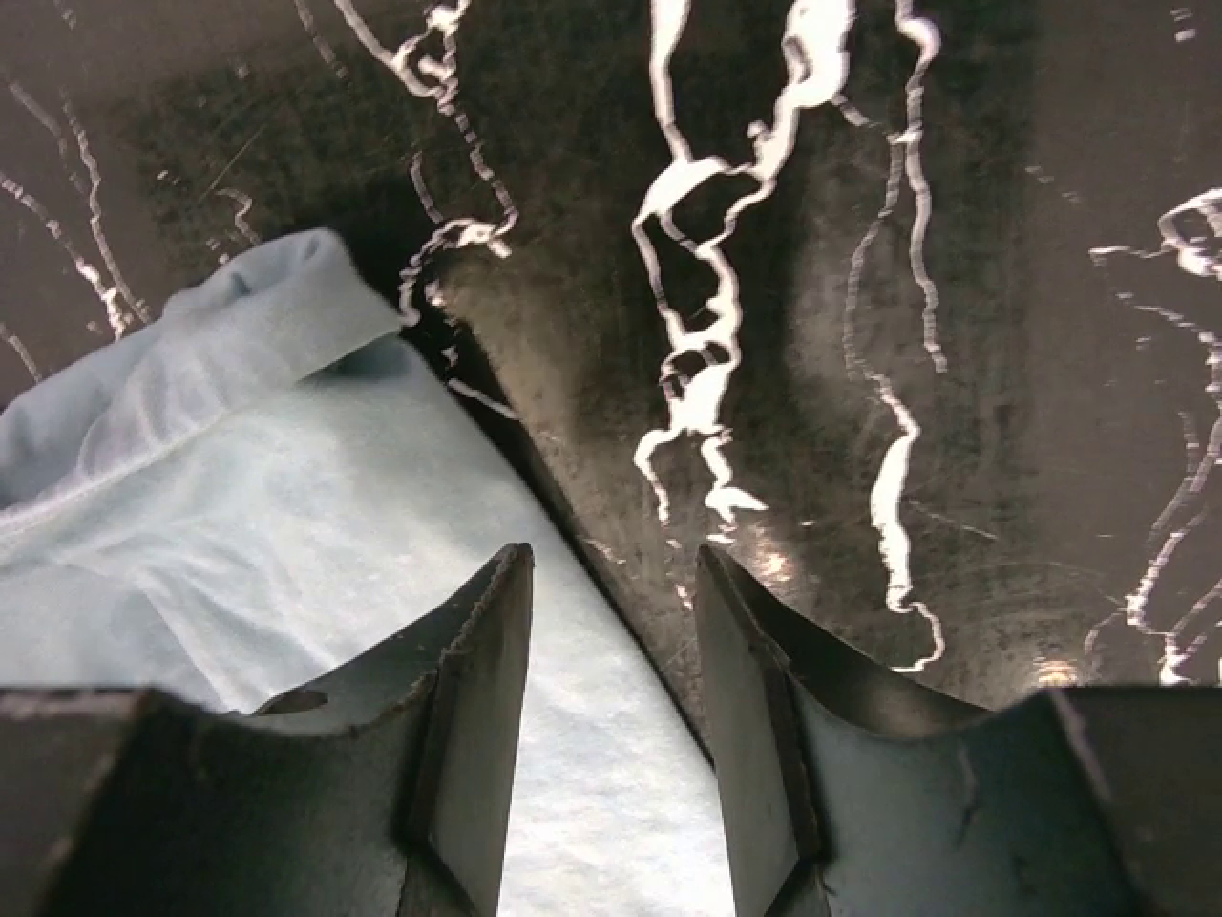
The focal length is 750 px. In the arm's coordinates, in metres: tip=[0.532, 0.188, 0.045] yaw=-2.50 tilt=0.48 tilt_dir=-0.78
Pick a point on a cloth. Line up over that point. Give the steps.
Cloth: at (252, 486)
Where the gripper would land: (621, 498)
Error right in the picture ~ -0.077 m
Error up in the picture ~ 0.011 m
Picture right, in the arm's axes = (cos(yaw), sin(yaw)) = (cos(-2.50), sin(-2.50)) = (-0.801, -0.598)
Picture up, in the arm's axes = (-sin(yaw), cos(yaw)) = (0.598, -0.801)
Move = error right * picture right + error up * picture up = -0.077 * (-0.801, -0.598) + 0.011 * (0.598, -0.801) = (0.068, 0.037) m
Target = tip + move = (0.532, 0.188) + (0.068, 0.037) = (0.600, 0.225) m
Length of the move = sqrt(0.068**2 + 0.037**2) = 0.077 m
Lined up already (within 0.02 m)? 0.077 >= 0.02, so no
